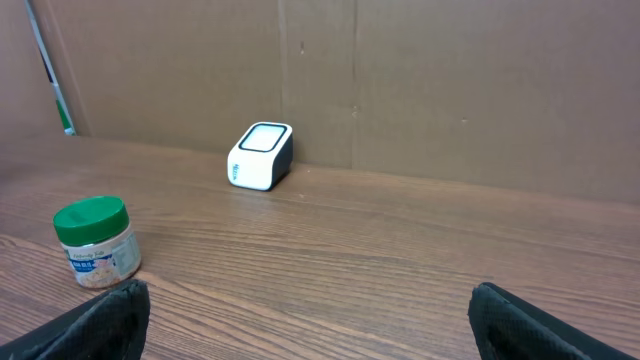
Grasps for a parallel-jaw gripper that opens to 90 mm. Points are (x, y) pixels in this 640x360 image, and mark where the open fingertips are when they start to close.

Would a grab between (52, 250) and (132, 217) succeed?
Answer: Yes

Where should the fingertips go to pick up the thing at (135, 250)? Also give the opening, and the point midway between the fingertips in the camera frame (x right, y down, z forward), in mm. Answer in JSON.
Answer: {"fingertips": [[49, 250], [140, 220]], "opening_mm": 87, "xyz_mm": [-243, 62, 357]}

